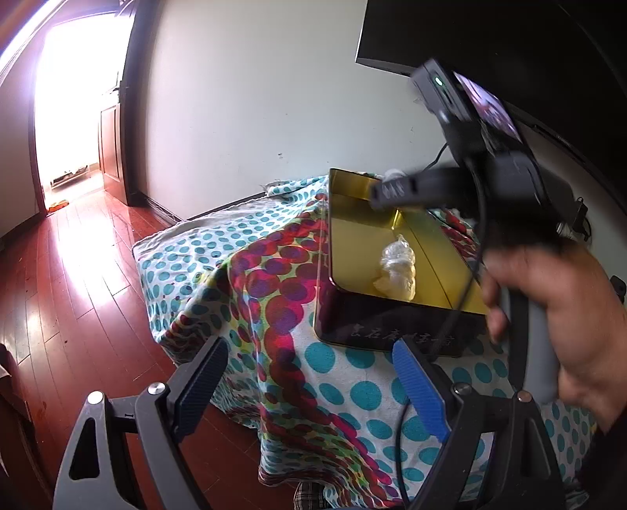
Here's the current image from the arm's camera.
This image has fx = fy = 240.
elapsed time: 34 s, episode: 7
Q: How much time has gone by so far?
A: 34 seconds
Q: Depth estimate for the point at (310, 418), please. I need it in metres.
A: roughly 0.217 m
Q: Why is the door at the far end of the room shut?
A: It isn't; the door is open.
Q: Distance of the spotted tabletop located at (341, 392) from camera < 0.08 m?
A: no
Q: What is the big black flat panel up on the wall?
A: It looks like a wall-mounted television.
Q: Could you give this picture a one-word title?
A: Unboxing
